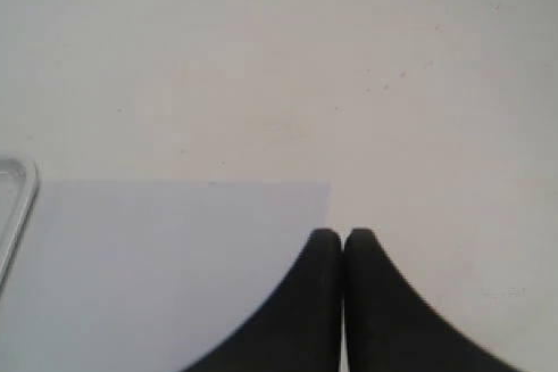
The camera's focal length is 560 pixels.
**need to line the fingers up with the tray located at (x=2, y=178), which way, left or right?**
left

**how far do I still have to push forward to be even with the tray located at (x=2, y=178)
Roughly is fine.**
around 0.24 m

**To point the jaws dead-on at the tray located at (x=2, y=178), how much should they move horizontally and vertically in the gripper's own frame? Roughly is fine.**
0.21 m left; 0.07 m down

